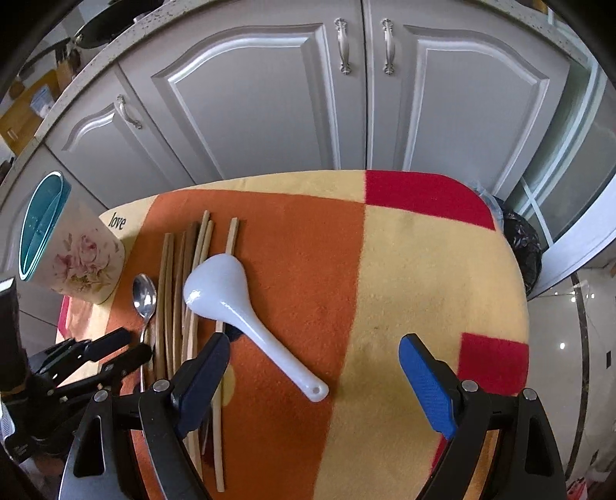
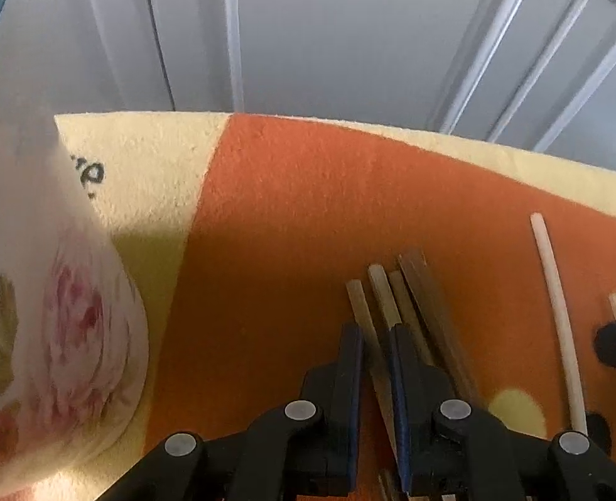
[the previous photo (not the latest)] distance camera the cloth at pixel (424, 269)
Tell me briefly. About 6.6 inches from the camera.
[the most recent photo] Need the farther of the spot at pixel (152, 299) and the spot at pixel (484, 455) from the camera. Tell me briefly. Looks like the spot at pixel (152, 299).
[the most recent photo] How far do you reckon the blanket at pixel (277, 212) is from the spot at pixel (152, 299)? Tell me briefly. Roughly 2.3 inches.
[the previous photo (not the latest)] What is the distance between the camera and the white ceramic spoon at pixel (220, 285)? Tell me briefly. Depth: 6.7 inches.
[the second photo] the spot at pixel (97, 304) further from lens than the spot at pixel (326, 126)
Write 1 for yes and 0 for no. 0
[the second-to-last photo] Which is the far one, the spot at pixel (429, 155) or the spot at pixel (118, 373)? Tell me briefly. I'd go with the spot at pixel (429, 155).
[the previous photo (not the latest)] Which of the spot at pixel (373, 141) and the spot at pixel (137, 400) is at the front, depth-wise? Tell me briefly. the spot at pixel (137, 400)
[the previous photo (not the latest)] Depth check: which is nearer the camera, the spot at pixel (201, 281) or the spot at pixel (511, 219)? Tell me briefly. The spot at pixel (201, 281).
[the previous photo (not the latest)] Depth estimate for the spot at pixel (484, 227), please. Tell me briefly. Maybe 6.7 inches.
